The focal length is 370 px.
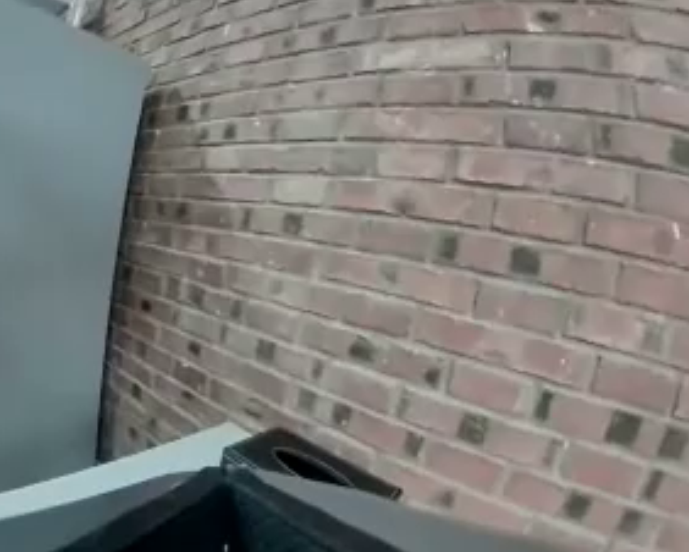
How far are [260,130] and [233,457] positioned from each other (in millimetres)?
575

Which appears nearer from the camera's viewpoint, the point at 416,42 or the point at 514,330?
the point at 514,330

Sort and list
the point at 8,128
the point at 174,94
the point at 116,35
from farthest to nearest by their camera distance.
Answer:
the point at 116,35 > the point at 174,94 > the point at 8,128

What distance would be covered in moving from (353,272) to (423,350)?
160mm

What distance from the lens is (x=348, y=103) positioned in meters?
0.609

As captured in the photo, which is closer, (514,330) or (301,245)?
(514,330)

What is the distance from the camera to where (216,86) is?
72.9 centimetres

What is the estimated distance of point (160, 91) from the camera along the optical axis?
80.5 cm

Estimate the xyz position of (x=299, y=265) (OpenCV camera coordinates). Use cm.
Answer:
(-7.6, -1.9, 63.7)

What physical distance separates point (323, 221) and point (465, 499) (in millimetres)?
482

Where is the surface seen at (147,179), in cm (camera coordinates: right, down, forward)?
(-47.3, -24.9, 80.9)

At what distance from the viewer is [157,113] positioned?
2.641 ft

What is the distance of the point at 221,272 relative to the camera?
705 millimetres

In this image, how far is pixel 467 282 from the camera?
532 mm

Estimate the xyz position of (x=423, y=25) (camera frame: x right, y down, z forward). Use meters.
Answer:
(0.147, -0.397, 0.558)

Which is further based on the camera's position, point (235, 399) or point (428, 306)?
point (235, 399)

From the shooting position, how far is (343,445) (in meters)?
0.589

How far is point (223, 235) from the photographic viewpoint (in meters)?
0.704

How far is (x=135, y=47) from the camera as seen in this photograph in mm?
864

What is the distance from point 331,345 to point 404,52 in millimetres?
489

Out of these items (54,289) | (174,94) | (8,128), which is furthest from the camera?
(174,94)

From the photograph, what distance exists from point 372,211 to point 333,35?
0.337 metres

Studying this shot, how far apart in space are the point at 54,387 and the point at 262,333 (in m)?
0.514
